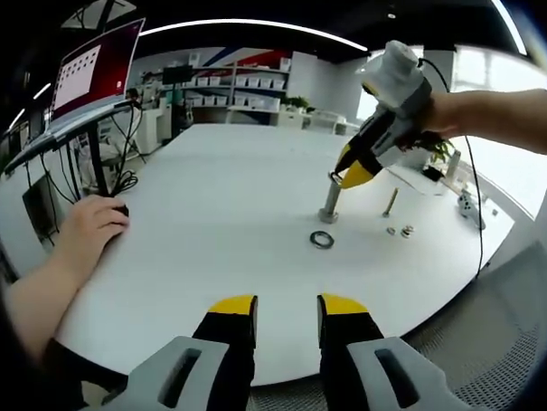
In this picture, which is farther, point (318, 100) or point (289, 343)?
point (318, 100)

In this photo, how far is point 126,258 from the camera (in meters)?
0.18

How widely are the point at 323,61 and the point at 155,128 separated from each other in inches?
171.67

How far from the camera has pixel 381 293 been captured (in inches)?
7.11

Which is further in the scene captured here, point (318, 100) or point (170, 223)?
point (318, 100)

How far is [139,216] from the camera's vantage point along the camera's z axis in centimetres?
25.1

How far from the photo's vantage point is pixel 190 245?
0.724 feet

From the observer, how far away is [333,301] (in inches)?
3.66

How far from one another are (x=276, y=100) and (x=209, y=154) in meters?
2.89

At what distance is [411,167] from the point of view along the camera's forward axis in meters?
0.82

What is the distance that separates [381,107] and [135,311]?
379 millimetres

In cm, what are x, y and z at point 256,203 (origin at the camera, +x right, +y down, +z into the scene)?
(-2.9, -0.4, 32.4)

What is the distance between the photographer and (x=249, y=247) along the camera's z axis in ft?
0.76

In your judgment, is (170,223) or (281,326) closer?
(281,326)

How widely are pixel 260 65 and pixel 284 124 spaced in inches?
105.09

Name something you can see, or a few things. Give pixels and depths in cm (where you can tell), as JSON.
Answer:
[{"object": "threaded stud", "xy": [331, 199], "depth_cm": 28.3}, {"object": "loose bolt", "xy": [391, 201], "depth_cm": 32.0}, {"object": "white round table", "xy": [210, 217], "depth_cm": 27.6}, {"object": "red laptop screen", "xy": [92, 67]}]

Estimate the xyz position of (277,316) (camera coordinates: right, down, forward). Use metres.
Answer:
(0.002, 0.102, 0.156)

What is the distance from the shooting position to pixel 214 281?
183 mm
